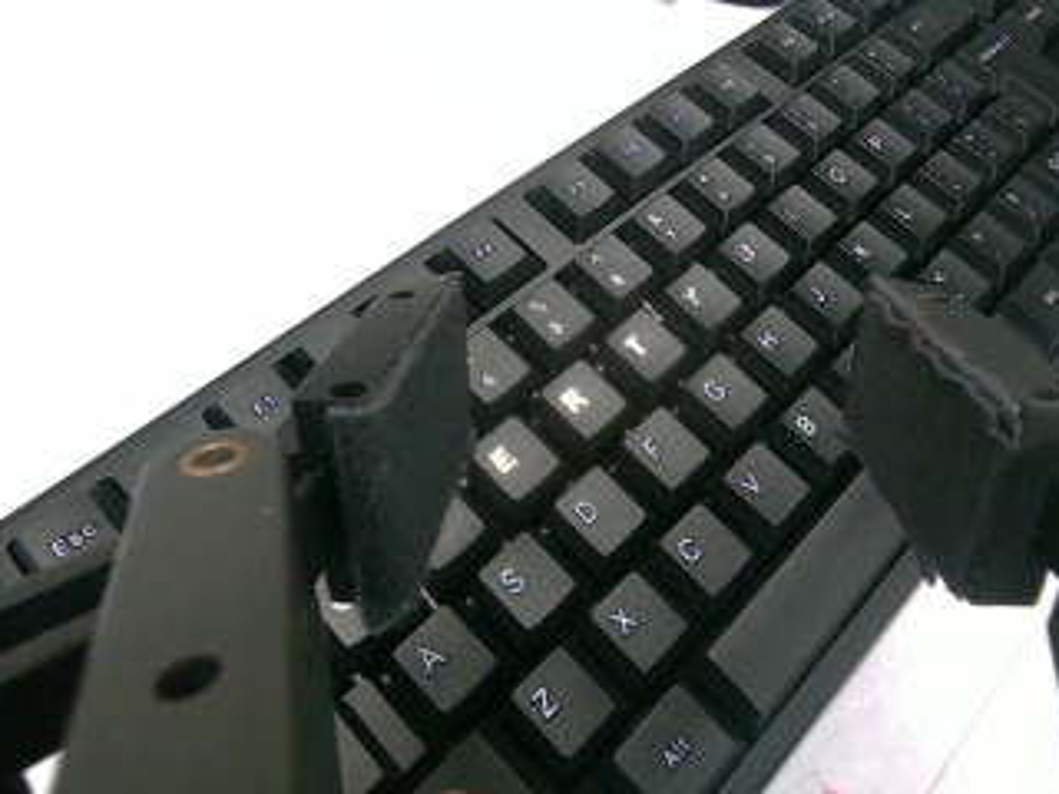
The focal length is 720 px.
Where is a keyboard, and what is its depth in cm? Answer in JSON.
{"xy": [981, 147], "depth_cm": 19.5}
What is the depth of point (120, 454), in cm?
13.4
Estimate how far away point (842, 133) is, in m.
0.193
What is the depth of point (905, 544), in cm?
14.6
